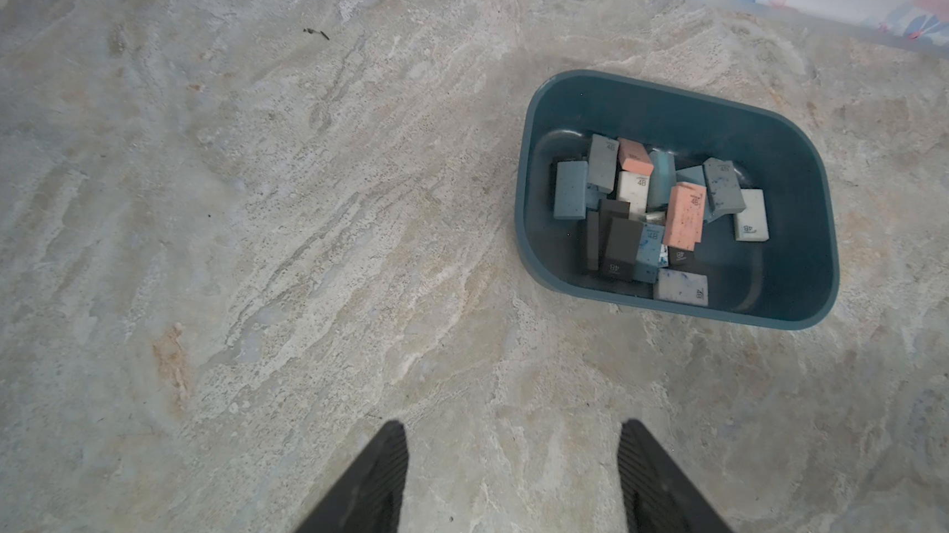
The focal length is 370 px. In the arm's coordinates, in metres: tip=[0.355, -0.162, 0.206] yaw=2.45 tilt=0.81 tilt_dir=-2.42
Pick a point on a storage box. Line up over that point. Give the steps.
Storage box: pixel (670, 116)
Going straight down, the gripper lands at: (473, 384)
Gap right in the image ≈ 0.156 m
Gap up in the image ≈ 0.198 m
Image right, in the arm's axes = (cos(yaw), sin(yaw)) = (cos(2.45), sin(2.45)) = (-0.770, 0.638)
Image up, in the arm's axes = (-sin(yaw), cos(yaw)) = (-0.638, -0.770)
Move = gap right · image right + gap up · image up = 0.156 · (-0.770, 0.638) + 0.198 · (-0.638, -0.770) = (-0.246, -0.053) m
New position = tip + move = (0.355, -0.162) + (-0.246, -0.053) = (0.109, -0.215) m
Distance to move = √((-0.246)² + (-0.053)²) = 0.252 m
Already lined up (within 0.02 m)? 0.252 ≥ 0.02, so no
